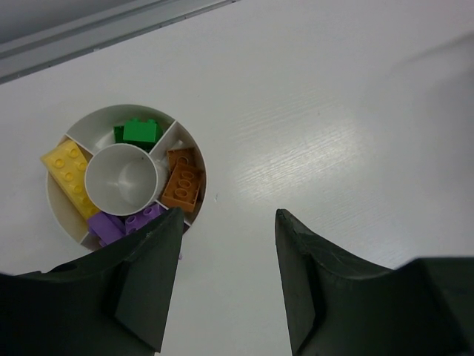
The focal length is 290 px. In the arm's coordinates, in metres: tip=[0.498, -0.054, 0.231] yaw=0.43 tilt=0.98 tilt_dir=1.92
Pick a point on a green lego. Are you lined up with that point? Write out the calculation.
Green lego: pixel (141, 133)
Spot straight below the gripper: (214, 210)
Error right in the image ≈ -0.075 m
Error up in the image ≈ 0.075 m
Image right, in the arm's axes = (cos(yaw), sin(yaw)) = (cos(0.43), sin(0.43)) = (0.909, 0.417)
Image up, in the arm's axes = (-sin(yaw), cos(yaw)) = (-0.417, 0.909)
Move = error right · image right + error up · image up = -0.075 · (0.909, 0.417) + 0.075 · (-0.417, 0.909) = (-0.099, 0.037) m
Goal = tip + move = (0.498, -0.054) + (-0.099, 0.037) = (0.399, -0.017) m
Length of the move = √((-0.099)² + 0.037²) = 0.106 m
Lined up (within 0.02 m)? 0.106 ≥ 0.02, so no
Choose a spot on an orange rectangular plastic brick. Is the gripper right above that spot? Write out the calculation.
Orange rectangular plastic brick: pixel (183, 185)
Spot straight below the gripper: (214, 210)
Error right in the image ≈ -0.034 m
Error up in the image ≈ 0.024 m
Image right, in the arm's axes = (cos(yaw), sin(yaw)) = (cos(0.43), sin(0.43)) = (0.909, 0.417)
Image up, in the arm's axes = (-sin(yaw), cos(yaw)) = (-0.417, 0.909)
Move = error right · image right + error up · image up = -0.034 · (0.909, 0.417) + 0.024 · (-0.417, 0.909) = (-0.041, 0.008) m
Goal = tip + move = (0.498, -0.054) + (-0.041, 0.008) = (0.457, -0.046) m
Length of the move = √((-0.041)² + 0.008²) = 0.042 m
Lined up (within 0.02 m)? 0.042 ≥ 0.02, so no
